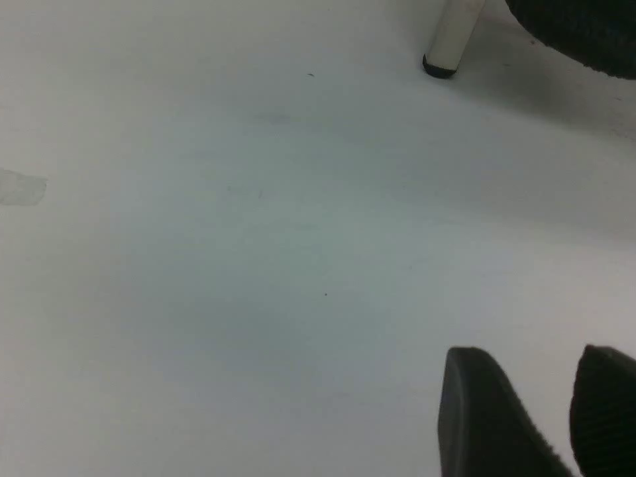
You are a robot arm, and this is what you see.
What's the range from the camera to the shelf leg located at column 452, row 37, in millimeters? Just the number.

363

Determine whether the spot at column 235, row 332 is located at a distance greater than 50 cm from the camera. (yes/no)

No

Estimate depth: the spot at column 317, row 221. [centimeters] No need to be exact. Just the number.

28

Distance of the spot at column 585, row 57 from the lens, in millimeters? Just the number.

287

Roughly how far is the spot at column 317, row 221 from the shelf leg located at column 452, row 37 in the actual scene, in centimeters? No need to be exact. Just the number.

16

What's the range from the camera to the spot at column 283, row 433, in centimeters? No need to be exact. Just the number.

21

